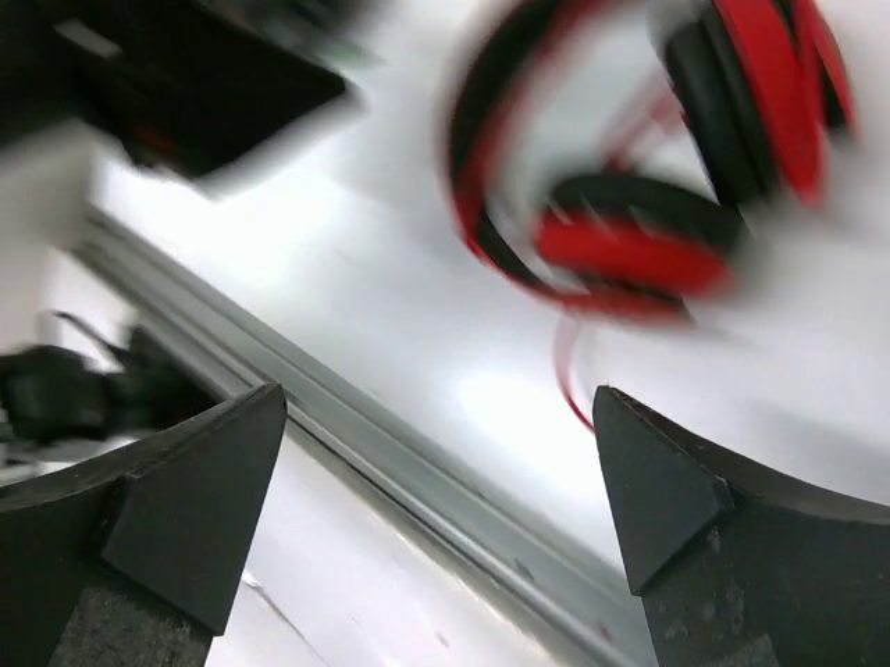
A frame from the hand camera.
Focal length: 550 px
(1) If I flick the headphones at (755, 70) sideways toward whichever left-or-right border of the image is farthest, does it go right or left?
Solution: Left.
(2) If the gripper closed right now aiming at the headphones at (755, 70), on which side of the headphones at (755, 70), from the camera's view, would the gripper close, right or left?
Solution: Left.
